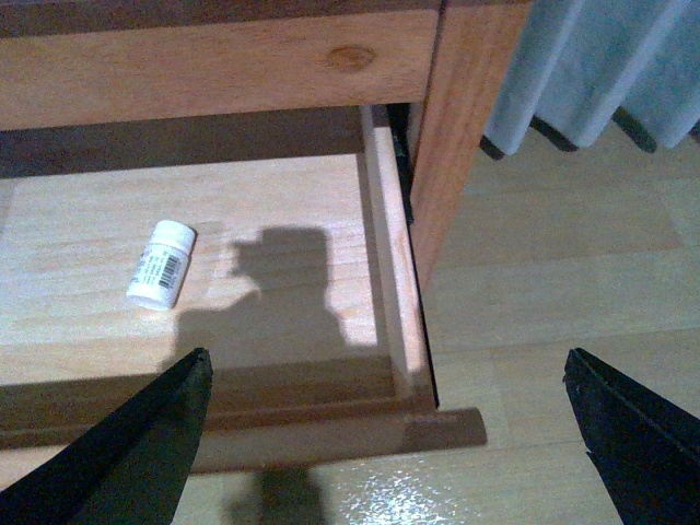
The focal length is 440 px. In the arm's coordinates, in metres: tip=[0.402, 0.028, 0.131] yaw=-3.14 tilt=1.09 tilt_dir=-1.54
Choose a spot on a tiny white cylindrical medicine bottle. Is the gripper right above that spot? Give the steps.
Tiny white cylindrical medicine bottle: pixel (162, 264)
Going straight down, the gripper lands at: (377, 440)
Offset right in the image ≈ -0.136 m
Offset up in the image ≈ 0.117 m
Image right, in the arm's axes = (cos(yaw), sin(yaw)) = (cos(-3.14), sin(-3.14)) = (-1.000, -0.002)
Image up, in the arm's axes = (-sin(yaw), cos(yaw)) = (0.002, -1.000)
Move = offset right · image right + offset up · image up = -0.136 · (-1.000, -0.002) + 0.117 · (0.002, -1.000) = (0.136, -0.117) m
Target = tip + move = (0.402, 0.028) + (0.136, -0.117) = (0.538, -0.089) m
Length of the move = √(0.136² + (-0.117)²) = 0.179 m
Lined up (within 0.02 m)? 0.179 ≥ 0.02, so no
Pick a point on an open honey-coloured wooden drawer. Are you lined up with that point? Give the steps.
Open honey-coloured wooden drawer: pixel (388, 275)
Going straight down, the gripper lands at: (377, 440)
Offset right in the image ≈ 0.009 m
Offset up in the image ≈ 0.096 m
Image right, in the arm's axes = (cos(yaw), sin(yaw)) = (cos(-3.14), sin(-3.14)) = (-1.000, -0.002)
Image up, in the arm's axes = (-sin(yaw), cos(yaw)) = (0.002, -1.000)
Move = offset right · image right + offset up · image up = 0.009 · (-1.000, -0.002) + 0.096 · (0.002, -1.000) = (-0.009, -0.096) m
Target = tip + move = (0.402, 0.028) + (-0.009, -0.096) = (0.393, -0.068) m
Length of the move = √((-0.009)² + (-0.096)²) = 0.096 m
Lined up (within 0.02 m)? 0.096 ≥ 0.02, so no
